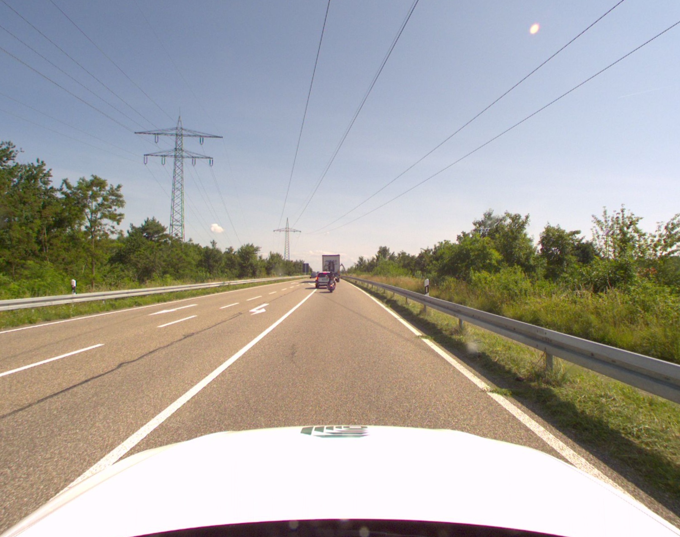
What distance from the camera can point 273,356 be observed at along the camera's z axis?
7393 millimetres

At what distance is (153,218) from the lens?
3097 inches

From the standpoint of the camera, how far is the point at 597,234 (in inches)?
898

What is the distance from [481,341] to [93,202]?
29.3 metres

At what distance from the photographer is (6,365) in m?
6.79

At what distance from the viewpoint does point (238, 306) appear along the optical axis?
1836cm

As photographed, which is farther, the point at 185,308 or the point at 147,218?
the point at 147,218

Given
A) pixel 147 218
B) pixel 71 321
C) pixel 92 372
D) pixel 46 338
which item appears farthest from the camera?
pixel 147 218

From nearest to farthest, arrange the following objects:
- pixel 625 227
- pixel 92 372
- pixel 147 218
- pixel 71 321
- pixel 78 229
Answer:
pixel 92 372
pixel 71 321
pixel 625 227
pixel 78 229
pixel 147 218

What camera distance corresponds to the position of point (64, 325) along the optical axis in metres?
12.2

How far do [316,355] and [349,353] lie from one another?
24.4 inches

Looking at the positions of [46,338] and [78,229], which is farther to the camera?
[78,229]

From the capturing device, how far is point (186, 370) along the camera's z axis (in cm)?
632

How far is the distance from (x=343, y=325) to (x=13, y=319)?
971cm

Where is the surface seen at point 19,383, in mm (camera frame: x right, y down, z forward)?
(-4485, 1587, 5596)

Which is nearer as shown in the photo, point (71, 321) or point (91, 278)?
point (71, 321)

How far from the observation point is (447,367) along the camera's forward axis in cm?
645

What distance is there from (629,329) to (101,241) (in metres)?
32.3

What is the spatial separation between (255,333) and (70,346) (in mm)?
3945

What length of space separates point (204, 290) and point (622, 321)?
997 inches

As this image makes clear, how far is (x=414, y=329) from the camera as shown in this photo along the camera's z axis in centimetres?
1059

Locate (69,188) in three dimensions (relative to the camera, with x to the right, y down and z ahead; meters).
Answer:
(-19.40, -5.63, 28.83)

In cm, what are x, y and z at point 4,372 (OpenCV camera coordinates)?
(-525, 160, 623)
